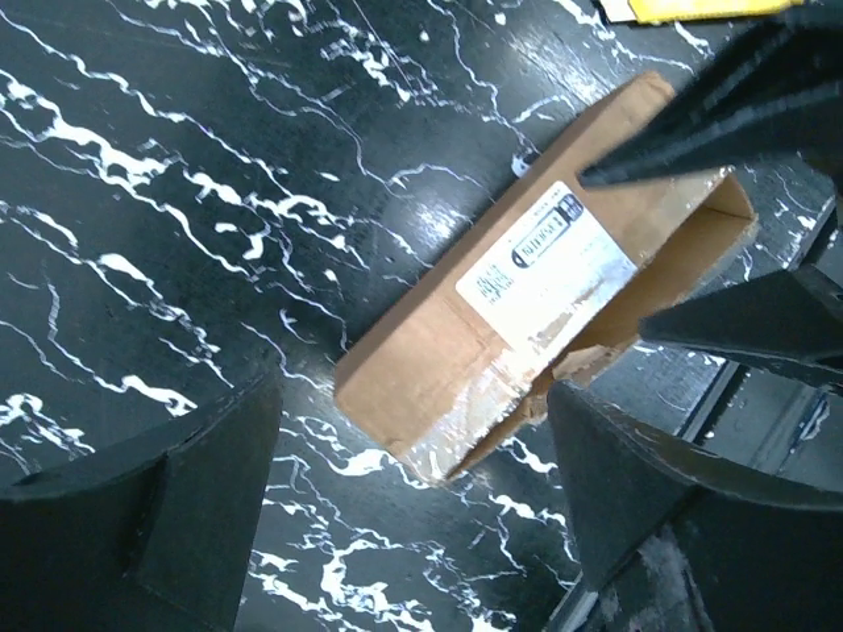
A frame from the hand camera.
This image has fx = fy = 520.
(1) If the gripper's fingertips can go 4 in, is the box located at <540, 295> close enough to reach in a straight line?
Solution: nope
(2) After a forward step of 5.4 in, would the gripper's fingertips sit short of the white paper shipping label?
Solution: nope
(3) hand left of the white paper shipping label?
Solution: yep
